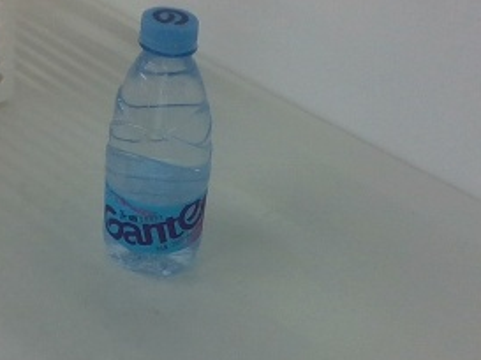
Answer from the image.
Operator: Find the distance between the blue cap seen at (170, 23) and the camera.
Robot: Roughly 417 millimetres.
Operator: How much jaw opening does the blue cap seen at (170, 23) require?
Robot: Roughly 31 millimetres.
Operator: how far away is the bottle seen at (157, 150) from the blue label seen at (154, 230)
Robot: Roughly 55 millimetres.
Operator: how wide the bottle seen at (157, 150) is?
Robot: Roughly 58 millimetres.
